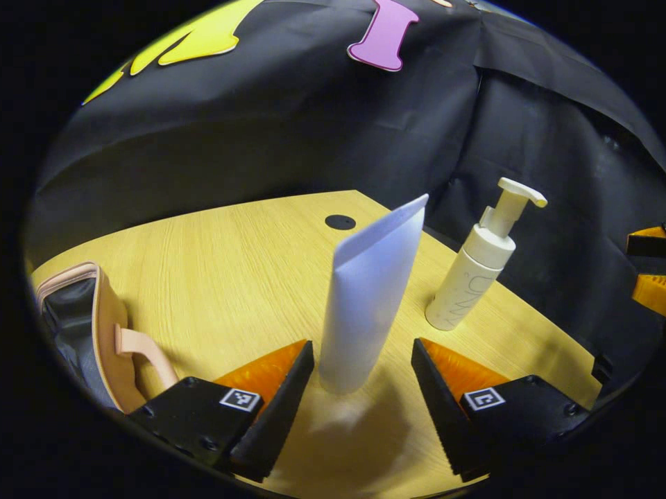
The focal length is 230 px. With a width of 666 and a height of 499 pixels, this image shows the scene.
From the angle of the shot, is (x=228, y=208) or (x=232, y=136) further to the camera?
(x=228, y=208)

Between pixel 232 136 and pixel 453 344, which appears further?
pixel 232 136

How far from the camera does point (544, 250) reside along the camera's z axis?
19.32 inches

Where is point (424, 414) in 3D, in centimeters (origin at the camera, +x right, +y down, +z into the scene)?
(7.1, 16.5, 12.8)

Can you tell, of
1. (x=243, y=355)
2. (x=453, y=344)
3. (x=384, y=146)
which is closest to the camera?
(x=243, y=355)

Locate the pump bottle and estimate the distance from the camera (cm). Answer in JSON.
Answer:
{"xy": [479, 267], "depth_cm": 15.6}

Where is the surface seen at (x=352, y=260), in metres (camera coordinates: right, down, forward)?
(0.007, 0.004, 0.076)

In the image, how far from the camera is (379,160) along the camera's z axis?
50.2 centimetres

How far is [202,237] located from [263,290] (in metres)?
0.16

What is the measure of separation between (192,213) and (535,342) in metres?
0.62

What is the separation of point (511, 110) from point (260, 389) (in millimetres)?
874

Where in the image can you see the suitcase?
[100, 333]

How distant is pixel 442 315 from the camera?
205 mm

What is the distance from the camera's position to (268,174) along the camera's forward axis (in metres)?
0.40

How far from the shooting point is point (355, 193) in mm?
520

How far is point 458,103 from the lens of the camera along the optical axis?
46.7 cm

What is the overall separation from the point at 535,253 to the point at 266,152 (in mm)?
871

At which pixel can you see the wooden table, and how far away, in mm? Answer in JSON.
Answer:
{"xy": [229, 276], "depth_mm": 247}

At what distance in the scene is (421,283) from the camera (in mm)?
281

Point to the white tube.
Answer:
(372, 298)

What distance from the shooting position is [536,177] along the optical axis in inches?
16.15
